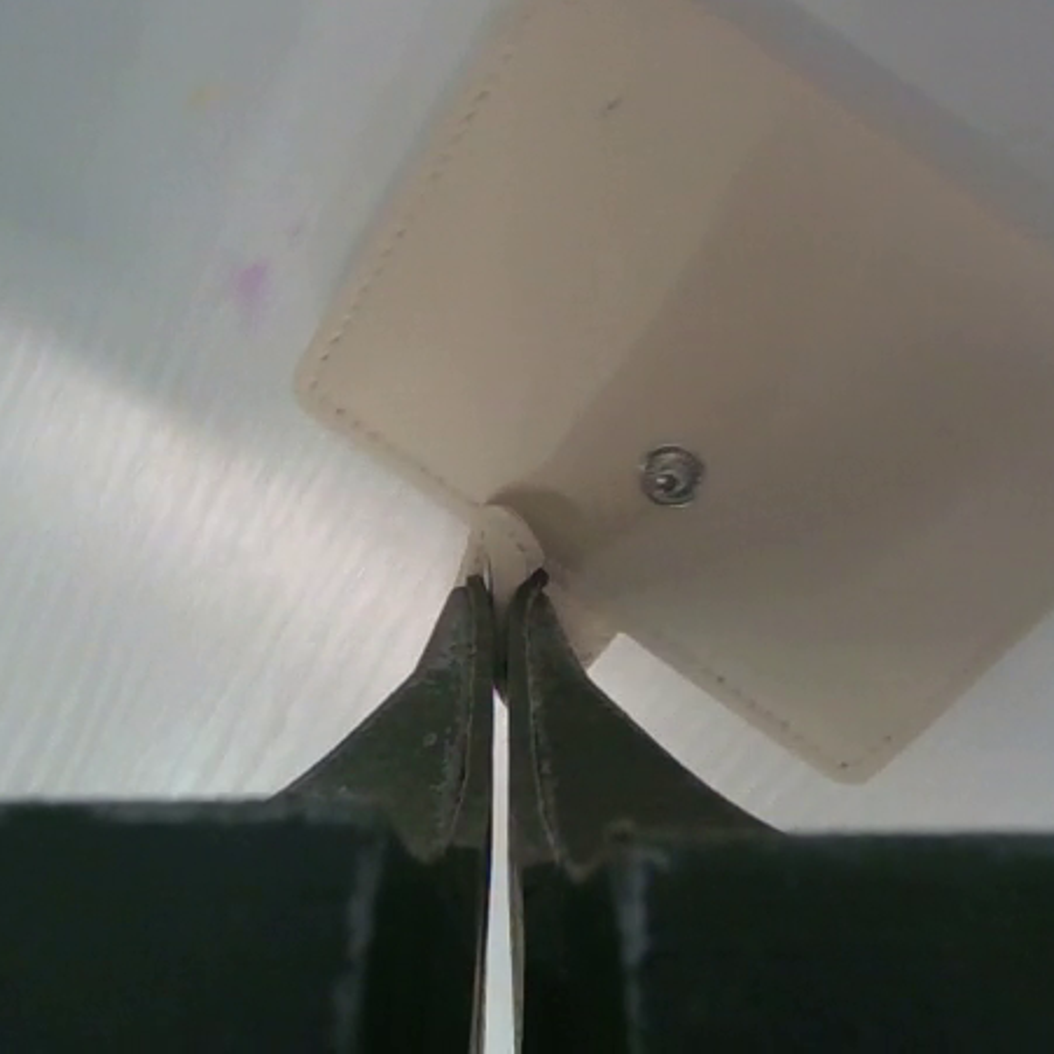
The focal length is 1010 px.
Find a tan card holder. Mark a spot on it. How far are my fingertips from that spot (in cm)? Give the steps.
Where the fingertips would meet: at (502, 608), depth ≈ 14.9 cm
Tan card holder: at (674, 269), depth ≈ 13.4 cm
Ahead = object depth − fingertip depth = 13.4 − 14.9 = -1.5 cm
Right of the fingertips ≈ 2.3 cm
Down from the fingertips ≈ -4.7 cm
Straight-line distance = √(ahead² + right² + down²) = √((-1.5)² + 2.3² + (-4.7)²) = 5.4 cm
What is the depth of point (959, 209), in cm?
12.7
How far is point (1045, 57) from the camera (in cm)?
12.9
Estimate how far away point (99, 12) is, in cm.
14.8
